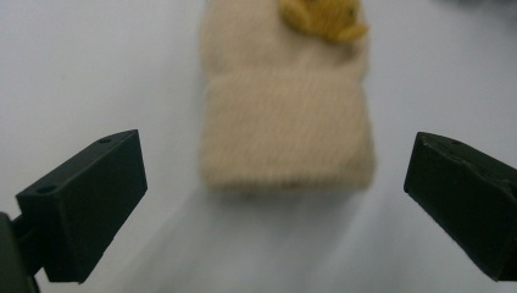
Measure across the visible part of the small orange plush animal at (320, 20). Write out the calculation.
Real size ≈ 4.0 cm
Endpoints: (285, 20), (357, 20)
Size in pixels = 357 - 285 = 72 px
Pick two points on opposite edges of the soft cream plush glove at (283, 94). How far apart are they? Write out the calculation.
Real size ≈ 6.9 cm
Endpoints: (206, 94), (362, 94)
Size in pixels = 362 - 206 = 156 px
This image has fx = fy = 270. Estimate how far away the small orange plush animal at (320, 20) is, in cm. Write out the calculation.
Distance from the camera = focal length × real size / size in pixels = 270 × 4.0 / 72 = 15.0 cm
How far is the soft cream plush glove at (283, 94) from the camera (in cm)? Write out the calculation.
Distance from the camera = focal length × real size / size in pixels = 270 × 6.9 / 156 = 11.9 cm
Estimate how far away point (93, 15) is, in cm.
17.9
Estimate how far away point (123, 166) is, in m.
0.074
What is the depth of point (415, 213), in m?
0.142
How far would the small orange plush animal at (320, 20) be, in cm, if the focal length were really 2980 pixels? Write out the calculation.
Distance from the camera = focal length × real size / size in pixels = 2980 × 4.0 / 72 = 165.6 cm
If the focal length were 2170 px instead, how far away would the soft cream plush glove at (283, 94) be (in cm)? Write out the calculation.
Distance from the camera = focal length × real size / size in pixels = 2170 × 6.9 / 156 = 96.0 cm
